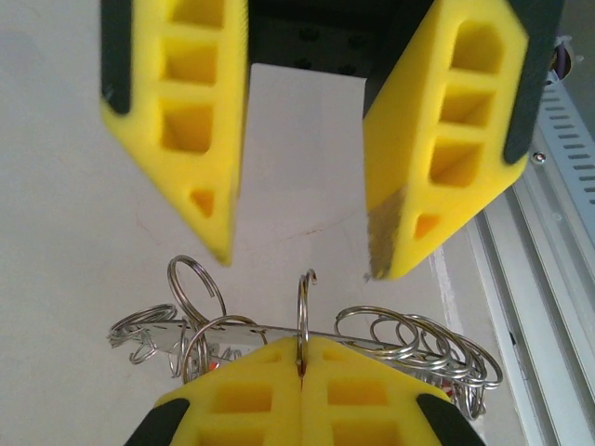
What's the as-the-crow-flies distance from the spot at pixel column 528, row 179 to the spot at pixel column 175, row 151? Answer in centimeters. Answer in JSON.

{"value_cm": 31.4}

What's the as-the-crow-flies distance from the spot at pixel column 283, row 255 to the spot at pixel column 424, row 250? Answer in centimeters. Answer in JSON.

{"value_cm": 20.7}

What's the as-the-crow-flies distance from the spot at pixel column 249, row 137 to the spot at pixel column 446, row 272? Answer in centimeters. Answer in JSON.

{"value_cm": 20.5}

